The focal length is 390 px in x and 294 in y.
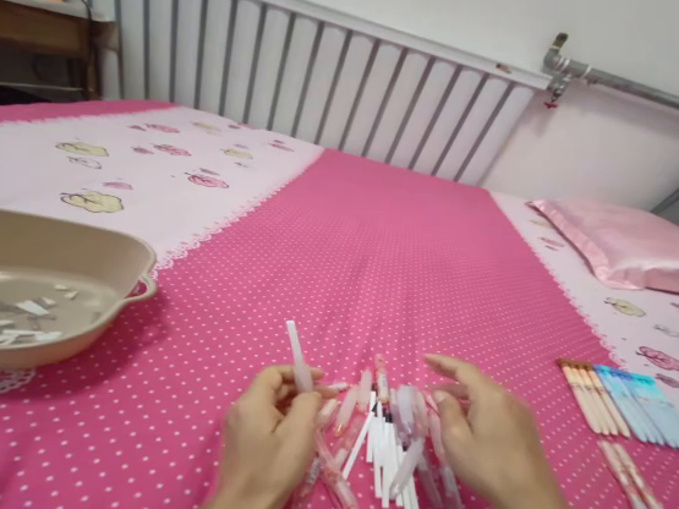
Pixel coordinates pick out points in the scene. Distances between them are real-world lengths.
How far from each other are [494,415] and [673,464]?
0.350 m

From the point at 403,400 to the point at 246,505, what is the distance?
20.4cm

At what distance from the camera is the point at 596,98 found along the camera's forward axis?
4.908ft

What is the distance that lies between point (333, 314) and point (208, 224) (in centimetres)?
31.3

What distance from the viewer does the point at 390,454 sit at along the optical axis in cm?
28.9

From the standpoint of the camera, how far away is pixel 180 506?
0.217 meters

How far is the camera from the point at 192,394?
0.310 metres

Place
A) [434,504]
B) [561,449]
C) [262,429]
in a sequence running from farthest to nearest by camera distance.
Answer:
[561,449]
[434,504]
[262,429]

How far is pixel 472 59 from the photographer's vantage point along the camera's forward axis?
147.9cm

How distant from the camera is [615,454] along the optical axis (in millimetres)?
335

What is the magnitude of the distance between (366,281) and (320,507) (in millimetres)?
411

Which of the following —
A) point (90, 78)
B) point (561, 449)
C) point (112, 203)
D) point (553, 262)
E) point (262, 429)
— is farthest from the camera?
point (90, 78)

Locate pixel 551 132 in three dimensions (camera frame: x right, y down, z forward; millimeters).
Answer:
(826, -614, 1595)

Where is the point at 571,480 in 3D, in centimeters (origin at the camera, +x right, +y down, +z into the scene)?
(21.2, 27.2, 29.6)

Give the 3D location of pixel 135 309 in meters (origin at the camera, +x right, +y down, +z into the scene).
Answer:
(-0.210, 0.077, 0.403)

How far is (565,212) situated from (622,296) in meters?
0.609

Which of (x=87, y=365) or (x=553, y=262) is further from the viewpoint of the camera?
(x=553, y=262)

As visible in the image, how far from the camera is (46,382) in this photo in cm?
29.7

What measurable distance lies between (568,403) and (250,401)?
0.386m

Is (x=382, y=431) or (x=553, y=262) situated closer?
(x=382, y=431)

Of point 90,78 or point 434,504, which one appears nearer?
point 434,504

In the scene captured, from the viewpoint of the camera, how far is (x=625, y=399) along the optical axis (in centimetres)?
43.2

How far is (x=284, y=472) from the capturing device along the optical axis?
19.0 cm
